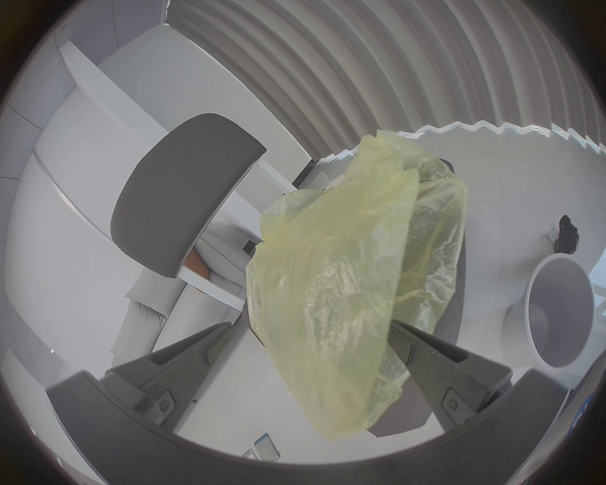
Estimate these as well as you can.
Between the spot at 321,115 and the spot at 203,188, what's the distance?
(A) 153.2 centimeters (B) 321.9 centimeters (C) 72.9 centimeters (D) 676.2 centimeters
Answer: (A)
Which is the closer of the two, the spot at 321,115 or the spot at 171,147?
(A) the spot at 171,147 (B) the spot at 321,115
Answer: (A)
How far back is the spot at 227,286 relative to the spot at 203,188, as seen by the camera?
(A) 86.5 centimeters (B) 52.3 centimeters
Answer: (B)
